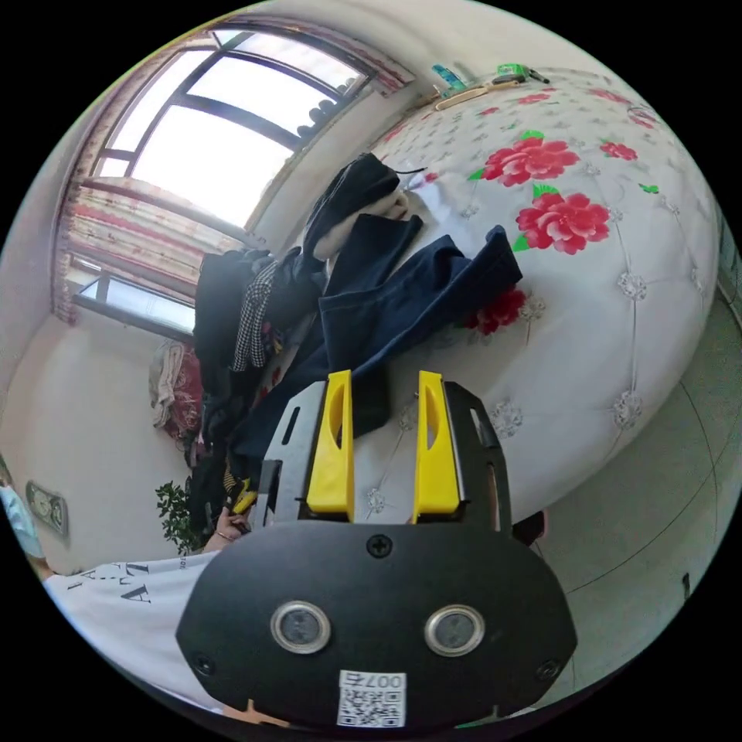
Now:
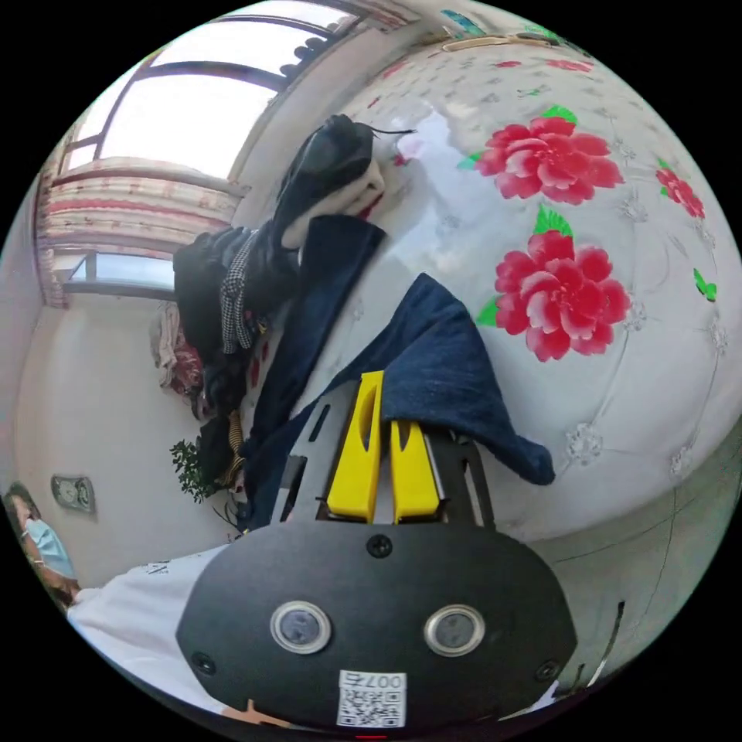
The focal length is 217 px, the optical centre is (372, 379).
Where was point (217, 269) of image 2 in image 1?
[246, 272]
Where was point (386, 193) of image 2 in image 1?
[409, 210]
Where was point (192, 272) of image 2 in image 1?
[220, 271]
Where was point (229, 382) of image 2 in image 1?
[230, 419]
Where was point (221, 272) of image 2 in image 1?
[249, 276]
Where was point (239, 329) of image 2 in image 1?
[254, 342]
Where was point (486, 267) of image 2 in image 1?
[508, 222]
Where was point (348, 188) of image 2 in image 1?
[381, 202]
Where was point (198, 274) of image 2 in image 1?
[226, 274]
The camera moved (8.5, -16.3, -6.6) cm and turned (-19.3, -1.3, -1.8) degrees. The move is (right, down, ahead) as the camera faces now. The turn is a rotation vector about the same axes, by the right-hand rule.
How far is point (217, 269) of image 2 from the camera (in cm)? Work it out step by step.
In image 1: (246, 272)
Lens distortion: too large to triangulate
Estimated depth ≈ 44.9 cm
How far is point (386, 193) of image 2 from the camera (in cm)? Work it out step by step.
In image 1: (409, 210)
Lens distortion: too large to triangulate
Estimated depth ≈ 33.1 cm
